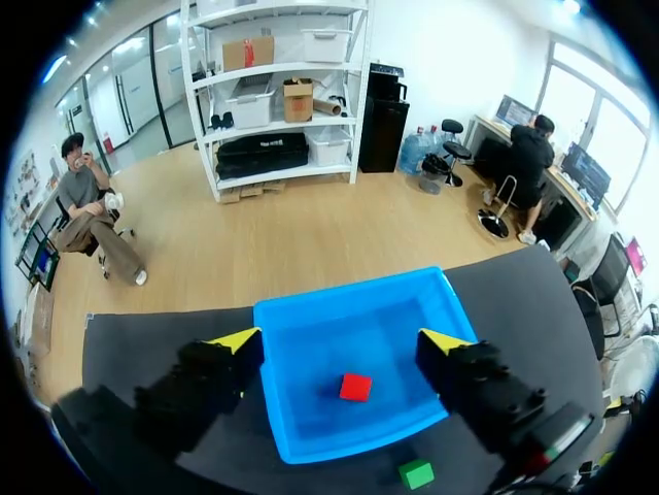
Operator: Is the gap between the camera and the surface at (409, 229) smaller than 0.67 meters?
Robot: no
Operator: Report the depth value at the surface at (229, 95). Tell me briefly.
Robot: About 1.21 meters from the camera.
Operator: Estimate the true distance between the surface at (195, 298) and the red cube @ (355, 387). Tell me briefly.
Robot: About 1.19 meters.
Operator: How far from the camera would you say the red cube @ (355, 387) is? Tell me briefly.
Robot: 0.20 meters, roughly.
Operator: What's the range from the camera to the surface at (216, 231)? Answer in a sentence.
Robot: That's 1.32 meters.
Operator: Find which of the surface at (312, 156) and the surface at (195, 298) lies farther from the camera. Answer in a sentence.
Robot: The surface at (312, 156) is deeper.
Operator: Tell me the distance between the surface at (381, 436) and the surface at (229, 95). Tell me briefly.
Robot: ~1.98 meters
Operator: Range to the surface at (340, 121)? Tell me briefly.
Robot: Roughly 1.25 meters from the viewpoint.
